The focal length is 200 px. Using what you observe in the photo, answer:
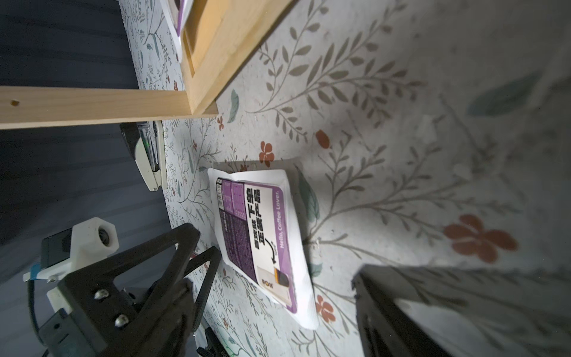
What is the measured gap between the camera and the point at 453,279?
0.067 m

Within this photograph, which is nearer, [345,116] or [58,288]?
[345,116]

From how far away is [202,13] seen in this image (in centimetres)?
12.4

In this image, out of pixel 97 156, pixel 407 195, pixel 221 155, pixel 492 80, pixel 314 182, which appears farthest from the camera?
pixel 97 156

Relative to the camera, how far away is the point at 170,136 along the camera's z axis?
0.341 meters

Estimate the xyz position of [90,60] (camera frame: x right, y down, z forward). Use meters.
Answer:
(-0.435, -0.250, 0.467)

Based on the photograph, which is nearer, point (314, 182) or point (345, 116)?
point (345, 116)

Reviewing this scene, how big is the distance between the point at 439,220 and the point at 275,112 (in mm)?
92

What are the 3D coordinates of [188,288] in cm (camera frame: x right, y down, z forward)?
(-4.0, 4.8, 9.0)

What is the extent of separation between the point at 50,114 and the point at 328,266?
179 millimetres

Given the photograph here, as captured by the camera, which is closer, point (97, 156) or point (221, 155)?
point (221, 155)

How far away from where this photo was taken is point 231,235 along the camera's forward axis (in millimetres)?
180

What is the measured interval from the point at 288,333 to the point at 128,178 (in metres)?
0.514

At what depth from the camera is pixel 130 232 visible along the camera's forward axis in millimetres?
490

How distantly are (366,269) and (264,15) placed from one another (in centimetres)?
11.3

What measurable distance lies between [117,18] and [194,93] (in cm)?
58.3

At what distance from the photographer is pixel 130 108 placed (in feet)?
0.466

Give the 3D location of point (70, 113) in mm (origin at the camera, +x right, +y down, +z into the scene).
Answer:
(-126, -35, 121)

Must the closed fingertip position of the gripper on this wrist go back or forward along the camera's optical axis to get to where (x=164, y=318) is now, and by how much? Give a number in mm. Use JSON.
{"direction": "back", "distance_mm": 25}

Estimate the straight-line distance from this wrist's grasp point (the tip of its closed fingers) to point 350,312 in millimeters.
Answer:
41

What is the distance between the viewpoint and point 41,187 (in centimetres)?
40.6

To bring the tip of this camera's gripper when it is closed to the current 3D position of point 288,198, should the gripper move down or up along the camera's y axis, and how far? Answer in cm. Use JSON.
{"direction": "up", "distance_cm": 3.8}

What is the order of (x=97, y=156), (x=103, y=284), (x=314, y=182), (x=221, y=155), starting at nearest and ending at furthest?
(x=314, y=182) → (x=103, y=284) → (x=221, y=155) → (x=97, y=156)

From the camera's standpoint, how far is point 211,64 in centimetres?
12.3

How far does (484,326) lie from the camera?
0.206 ft

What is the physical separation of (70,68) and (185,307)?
2.038ft

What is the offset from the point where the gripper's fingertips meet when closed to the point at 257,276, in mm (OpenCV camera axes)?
(-15, 22, 58)
